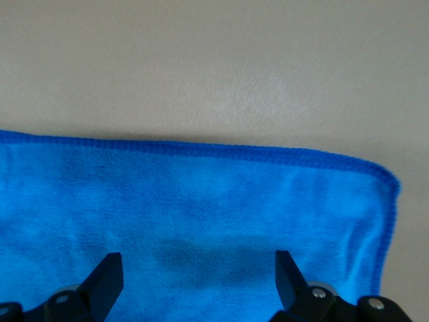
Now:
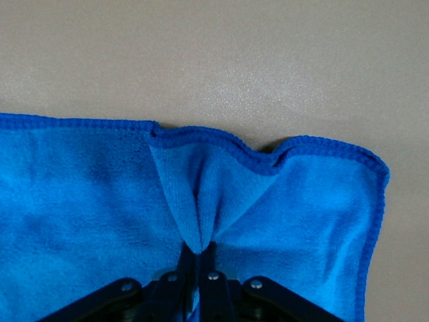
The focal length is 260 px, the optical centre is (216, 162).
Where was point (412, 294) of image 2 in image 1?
[388, 290]
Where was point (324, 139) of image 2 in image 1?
[309, 151]
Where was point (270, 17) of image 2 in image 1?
[261, 46]
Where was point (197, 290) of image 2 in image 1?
moved
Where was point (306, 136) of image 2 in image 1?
[293, 148]
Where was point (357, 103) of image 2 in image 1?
[337, 120]
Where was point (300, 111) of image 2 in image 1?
[287, 126]
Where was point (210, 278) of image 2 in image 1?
on the gripper
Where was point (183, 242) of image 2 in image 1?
moved
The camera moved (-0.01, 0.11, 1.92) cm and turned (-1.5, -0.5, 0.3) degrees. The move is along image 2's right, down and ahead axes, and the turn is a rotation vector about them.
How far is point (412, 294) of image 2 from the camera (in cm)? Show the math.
In image 1: (388, 290)
Lens distortion: small
Without the rotation = (388, 290) rotated by (1.5, 0.5, -0.3) degrees = (390, 281)
Shift in x = 390 - 412 = -22 px
Pixels from centre = 390 - 216 = 174 px
Depth = (focal length * move right - pixels from centre * move ahead) / shift = (260 * (-0.01) - 174 * 1.92) / (-22) = (-2.6 - 334.08) / (-22) = -336.68 / (-22) = 15.3 cm
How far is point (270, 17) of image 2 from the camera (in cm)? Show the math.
In image 1: (261, 46)
Lens distortion: small
Without the rotation = (261, 46) rotated by (1.5, 0.5, -0.3) degrees = (263, 37)
Shift in y = 37 - 17 = 20 px
Pixels from centre = 37 - 162 = -125 px
Depth = (focal length * move down - pixels from centre * move ahead) / shift = (260 * 0.11 - (-125) * 1.92) / 20 = (28.6 - (-240)) / 20 = 268.6 / 20 = 13.4 cm
